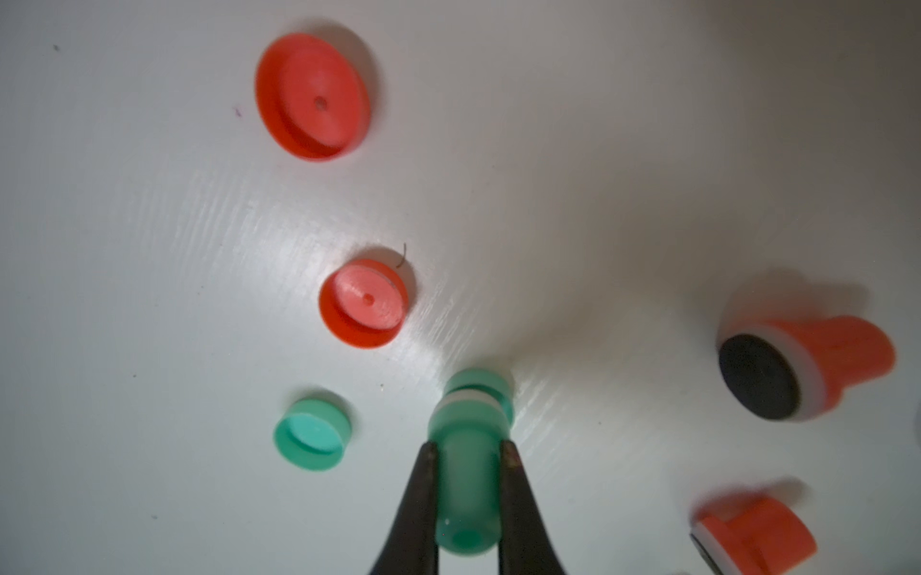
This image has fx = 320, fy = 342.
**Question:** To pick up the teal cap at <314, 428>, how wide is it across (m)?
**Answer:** approximately 0.026m

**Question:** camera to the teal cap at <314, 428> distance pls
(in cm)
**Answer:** approximately 12.2cm

